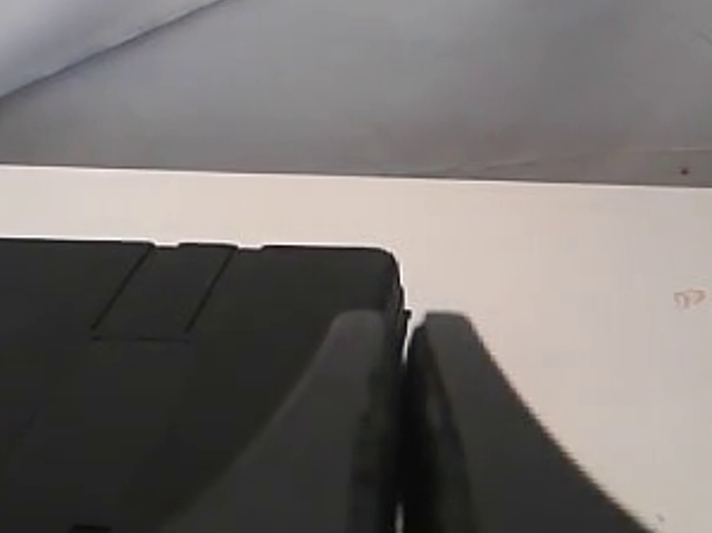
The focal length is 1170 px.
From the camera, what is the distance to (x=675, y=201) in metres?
0.676

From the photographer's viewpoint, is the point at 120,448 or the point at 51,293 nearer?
the point at 120,448

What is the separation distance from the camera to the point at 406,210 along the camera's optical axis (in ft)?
2.228

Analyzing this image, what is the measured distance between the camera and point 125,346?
46.2cm

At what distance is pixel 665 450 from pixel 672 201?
0.763 ft

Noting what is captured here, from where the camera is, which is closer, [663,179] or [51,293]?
[51,293]

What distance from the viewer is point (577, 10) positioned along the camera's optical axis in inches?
35.71

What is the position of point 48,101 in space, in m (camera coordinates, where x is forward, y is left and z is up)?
(1.001, 0.262, 0.141)

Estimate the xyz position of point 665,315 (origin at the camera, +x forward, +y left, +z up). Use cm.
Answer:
(56.9, -14.9, -2.3)

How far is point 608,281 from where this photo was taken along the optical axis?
598 mm

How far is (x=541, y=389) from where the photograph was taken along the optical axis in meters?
0.519

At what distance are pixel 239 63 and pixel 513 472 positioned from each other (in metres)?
0.903

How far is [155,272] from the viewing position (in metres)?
0.511

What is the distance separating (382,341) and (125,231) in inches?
22.80

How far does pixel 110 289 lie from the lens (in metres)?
0.502

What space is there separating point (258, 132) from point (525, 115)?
0.226 meters

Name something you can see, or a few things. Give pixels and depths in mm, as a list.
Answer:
- case (82,370): 450 mm

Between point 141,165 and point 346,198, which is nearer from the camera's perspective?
point 346,198
